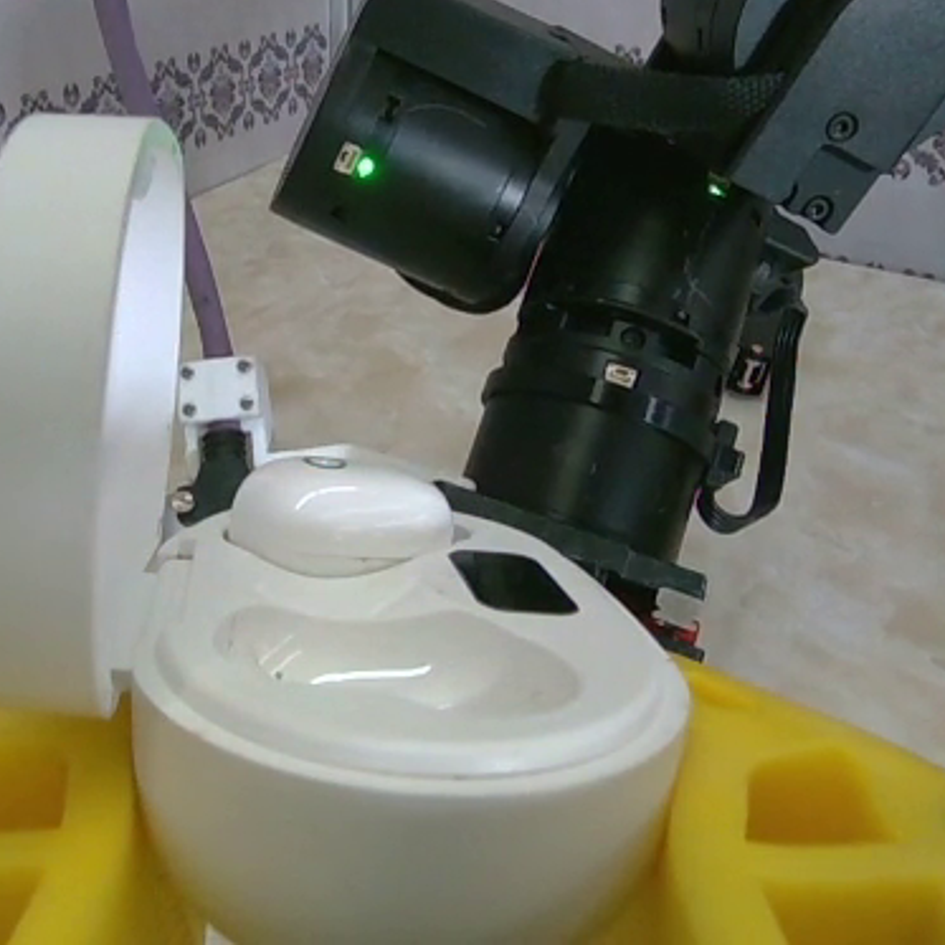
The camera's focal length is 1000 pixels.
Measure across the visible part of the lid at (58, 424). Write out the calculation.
Actual span ≈ 3.7 cm
Edges: (33, 706), (86, 116)
Span in pixels = √((86 − 33)² + (706 − 116)²) = 592 px
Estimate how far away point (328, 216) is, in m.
0.237
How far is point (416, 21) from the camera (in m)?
0.223
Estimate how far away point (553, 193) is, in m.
0.238
